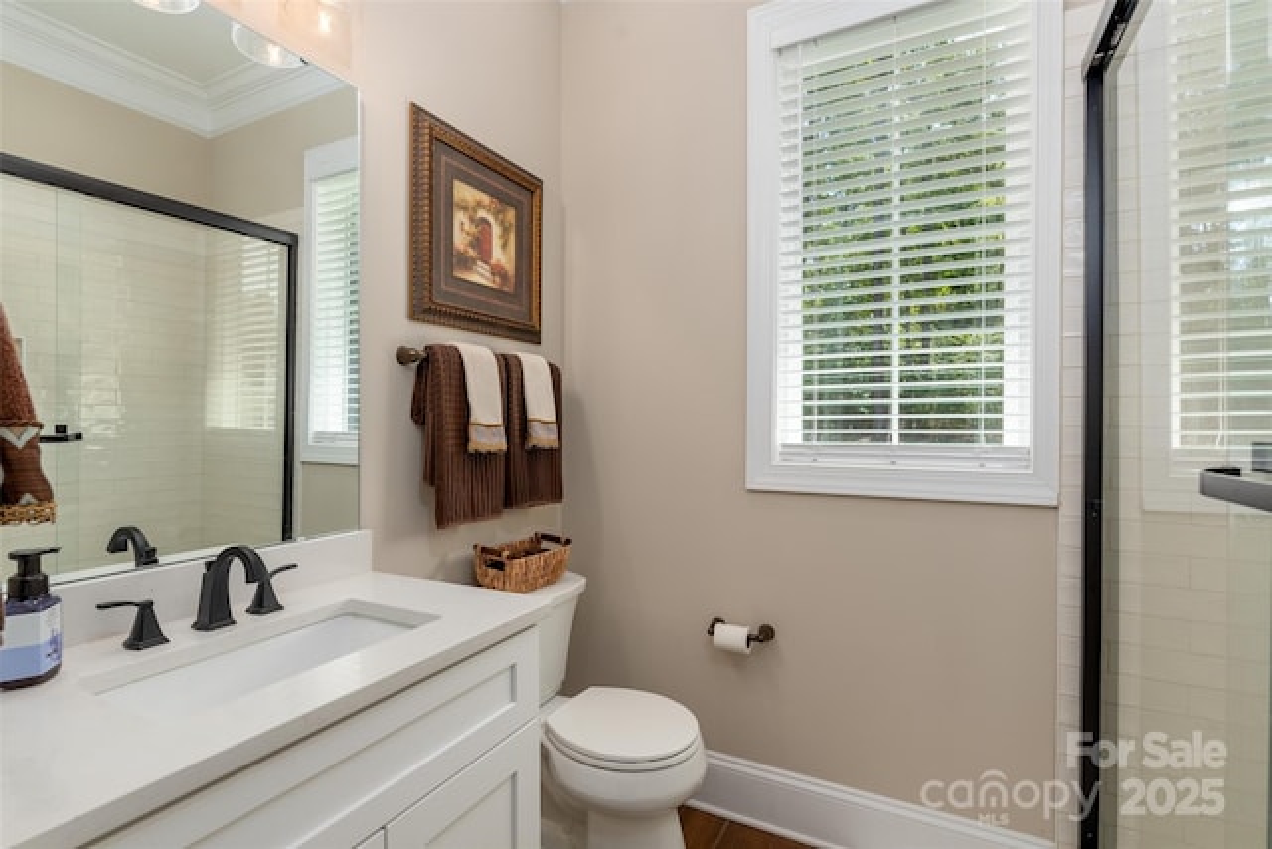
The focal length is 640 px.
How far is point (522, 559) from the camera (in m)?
1.713
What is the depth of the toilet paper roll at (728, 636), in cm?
182.3
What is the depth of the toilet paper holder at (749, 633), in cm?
183.6
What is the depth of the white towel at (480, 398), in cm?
165.6
